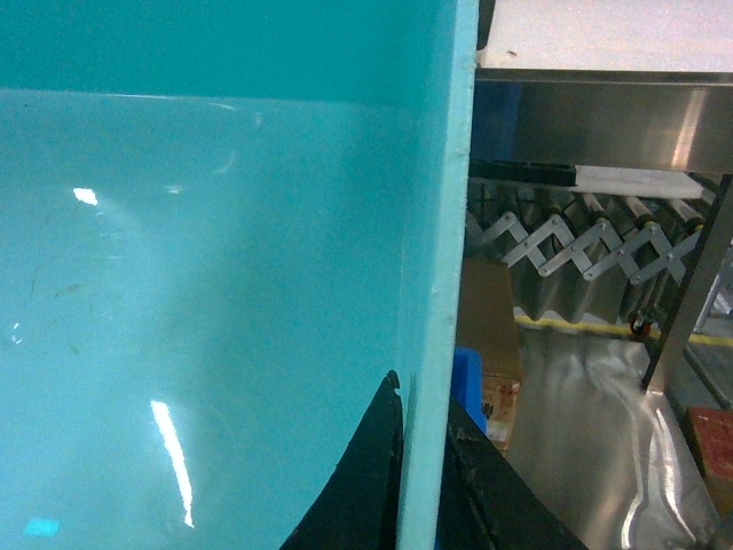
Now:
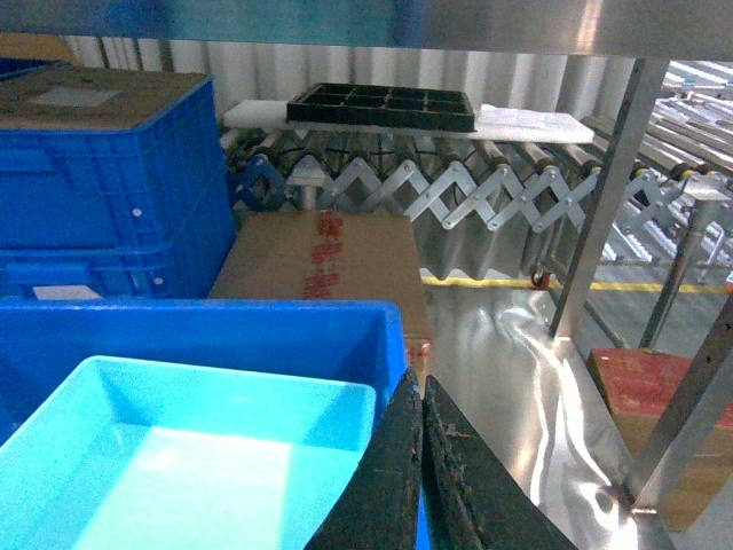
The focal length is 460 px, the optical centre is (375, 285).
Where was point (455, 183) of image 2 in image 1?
[553, 235]
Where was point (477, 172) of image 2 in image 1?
[576, 223]
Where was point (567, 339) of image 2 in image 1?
[660, 394]
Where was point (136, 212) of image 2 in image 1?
hidden
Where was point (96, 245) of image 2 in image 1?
hidden
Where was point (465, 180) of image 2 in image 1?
[563, 232]
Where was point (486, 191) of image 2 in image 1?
[583, 244]
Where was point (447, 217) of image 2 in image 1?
[543, 265]
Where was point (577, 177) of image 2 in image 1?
[681, 232]
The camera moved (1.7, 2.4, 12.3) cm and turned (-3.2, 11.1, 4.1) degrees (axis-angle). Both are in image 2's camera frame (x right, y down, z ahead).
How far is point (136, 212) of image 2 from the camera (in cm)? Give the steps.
Match in image 1: hidden, so can't triangulate
Depth ~ 60.9 cm
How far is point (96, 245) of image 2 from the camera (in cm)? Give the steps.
Match in image 1: hidden, so can't triangulate
Depth ~ 62.8 cm
